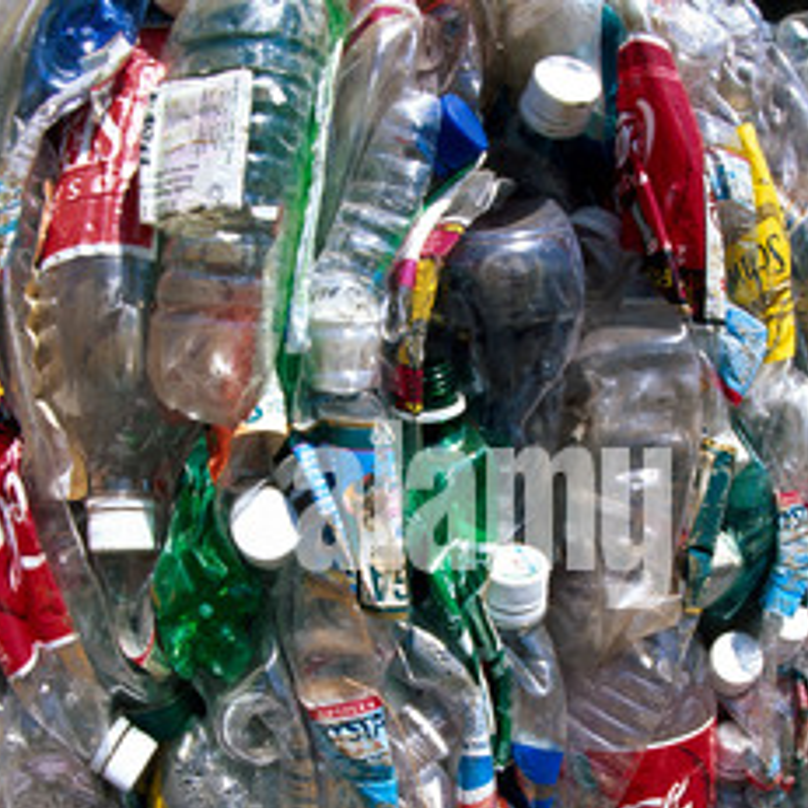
What's the depth of the yellow label at pixel (x=764, y=257) in this frame? Roughly is fine. Answer in a sentence.
I'd say 46 centimeters.
how long the yellow label at pixel (x=764, y=257) in real life
Roughly is fine. Answer in a sentence.
That's around 10 centimeters.
